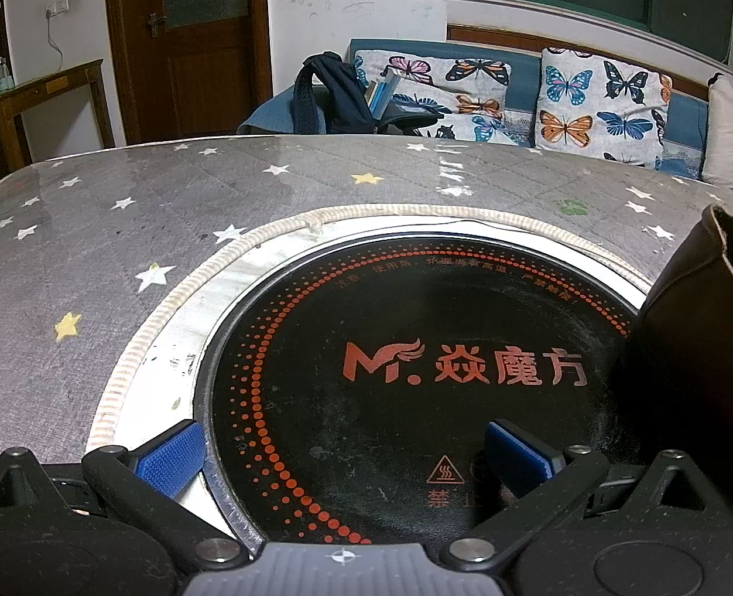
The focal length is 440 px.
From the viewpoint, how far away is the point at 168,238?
0.882 feet

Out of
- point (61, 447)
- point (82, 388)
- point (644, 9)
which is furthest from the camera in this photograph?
point (644, 9)

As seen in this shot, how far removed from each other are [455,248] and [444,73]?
4.921 ft

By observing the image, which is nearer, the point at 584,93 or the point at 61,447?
the point at 61,447

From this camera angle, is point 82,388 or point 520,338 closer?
point 82,388

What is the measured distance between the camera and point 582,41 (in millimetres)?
1914

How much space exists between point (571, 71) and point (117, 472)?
1.87 m

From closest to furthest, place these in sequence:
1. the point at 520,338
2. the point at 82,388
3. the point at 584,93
the point at 82,388 → the point at 520,338 → the point at 584,93

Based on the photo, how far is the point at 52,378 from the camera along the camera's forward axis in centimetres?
16.5

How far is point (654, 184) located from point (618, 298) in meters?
0.27

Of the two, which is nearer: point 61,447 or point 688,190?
point 61,447

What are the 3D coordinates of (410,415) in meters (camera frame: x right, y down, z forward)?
(0.017, 0.046, 0.164)

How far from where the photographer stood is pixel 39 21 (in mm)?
1521

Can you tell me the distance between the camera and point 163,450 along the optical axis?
10.1cm

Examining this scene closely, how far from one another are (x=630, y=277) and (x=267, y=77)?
1.92m

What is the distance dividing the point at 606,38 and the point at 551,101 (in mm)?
1048

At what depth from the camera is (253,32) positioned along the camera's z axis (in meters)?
1.66

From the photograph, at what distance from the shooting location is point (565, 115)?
1.46m

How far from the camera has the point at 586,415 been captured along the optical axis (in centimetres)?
16.2

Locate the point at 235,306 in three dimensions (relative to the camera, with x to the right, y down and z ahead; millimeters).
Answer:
(-67, 4, 215)

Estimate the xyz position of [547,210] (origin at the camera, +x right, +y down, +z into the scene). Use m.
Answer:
(0.140, -0.068, 0.312)

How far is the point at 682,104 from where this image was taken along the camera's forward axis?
144.5cm

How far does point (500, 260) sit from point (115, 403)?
222 millimetres
